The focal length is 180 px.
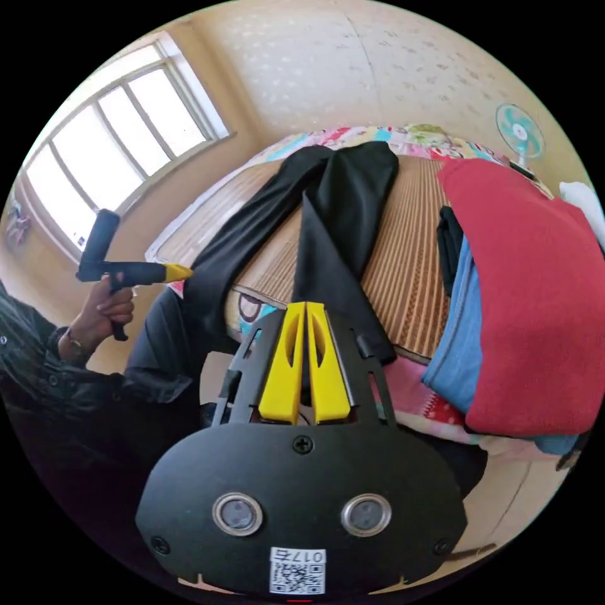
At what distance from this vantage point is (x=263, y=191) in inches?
24.19

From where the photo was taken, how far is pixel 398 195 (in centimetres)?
40.5

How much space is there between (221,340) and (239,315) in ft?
0.40

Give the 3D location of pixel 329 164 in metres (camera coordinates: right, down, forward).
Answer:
(0.099, -0.544, 0.523)

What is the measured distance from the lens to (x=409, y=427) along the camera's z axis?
0.20 m

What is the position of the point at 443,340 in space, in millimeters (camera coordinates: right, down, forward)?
(167, 37, 168)

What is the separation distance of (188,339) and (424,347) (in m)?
0.58

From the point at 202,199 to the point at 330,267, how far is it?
1191mm

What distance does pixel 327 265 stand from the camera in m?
0.33

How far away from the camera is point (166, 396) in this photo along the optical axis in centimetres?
33.1

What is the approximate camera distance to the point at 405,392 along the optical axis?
0.679 ft

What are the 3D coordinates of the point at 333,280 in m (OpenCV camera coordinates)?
(0.054, -0.053, 0.312)

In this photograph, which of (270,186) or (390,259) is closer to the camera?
(390,259)

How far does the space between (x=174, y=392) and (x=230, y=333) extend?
222mm

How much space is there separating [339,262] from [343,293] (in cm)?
6.9

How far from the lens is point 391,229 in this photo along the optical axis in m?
0.35

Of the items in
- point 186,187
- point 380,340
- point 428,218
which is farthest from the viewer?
point 186,187

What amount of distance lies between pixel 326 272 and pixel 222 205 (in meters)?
0.76

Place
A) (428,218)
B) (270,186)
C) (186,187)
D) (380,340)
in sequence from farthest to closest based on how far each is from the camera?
(186,187), (270,186), (428,218), (380,340)

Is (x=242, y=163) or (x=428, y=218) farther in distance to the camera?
(x=242, y=163)

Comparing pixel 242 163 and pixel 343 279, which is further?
pixel 242 163

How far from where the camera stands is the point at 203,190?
1353 mm

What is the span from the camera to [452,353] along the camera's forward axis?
0.15 m
